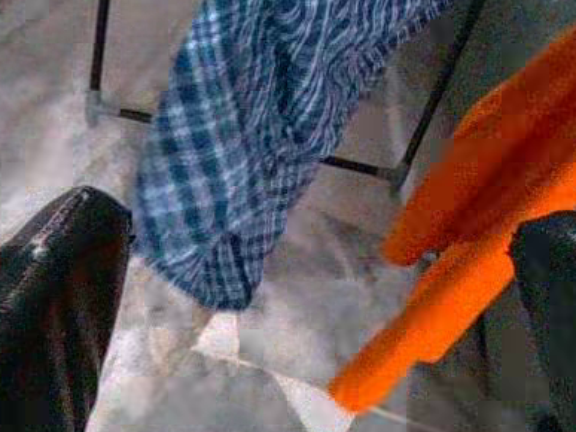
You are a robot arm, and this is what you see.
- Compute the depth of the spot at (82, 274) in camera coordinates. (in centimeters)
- 7.8 cm
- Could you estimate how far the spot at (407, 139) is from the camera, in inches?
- 45.9 in
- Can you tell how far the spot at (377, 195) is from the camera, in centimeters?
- 107.3 cm
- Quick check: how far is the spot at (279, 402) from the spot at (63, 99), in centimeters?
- 60.4 cm
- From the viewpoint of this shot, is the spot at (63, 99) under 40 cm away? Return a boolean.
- false
